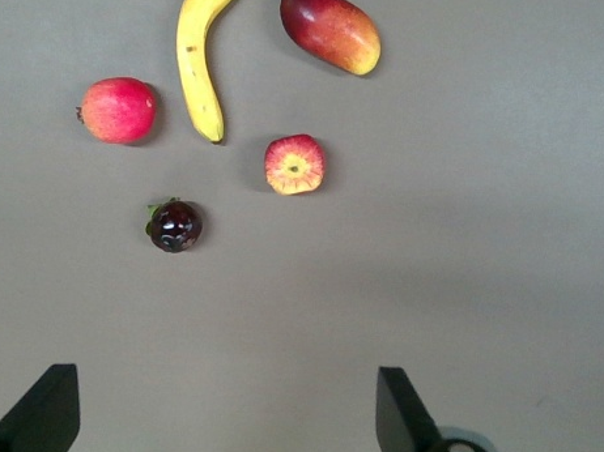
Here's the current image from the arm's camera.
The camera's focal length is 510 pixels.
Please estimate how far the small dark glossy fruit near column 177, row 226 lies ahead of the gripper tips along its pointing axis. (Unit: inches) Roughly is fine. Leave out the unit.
16
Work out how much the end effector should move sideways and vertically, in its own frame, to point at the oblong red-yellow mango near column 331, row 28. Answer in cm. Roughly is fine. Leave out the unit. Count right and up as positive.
+8, +21
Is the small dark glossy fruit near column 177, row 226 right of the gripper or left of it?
left
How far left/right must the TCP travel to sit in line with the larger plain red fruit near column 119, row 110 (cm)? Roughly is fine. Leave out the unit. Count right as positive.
-14
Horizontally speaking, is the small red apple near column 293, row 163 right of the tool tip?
Yes.
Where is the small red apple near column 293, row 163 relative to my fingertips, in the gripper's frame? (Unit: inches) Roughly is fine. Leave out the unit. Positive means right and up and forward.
+2, +3, +15
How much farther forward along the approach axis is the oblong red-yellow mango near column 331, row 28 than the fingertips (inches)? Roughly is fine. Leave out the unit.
15
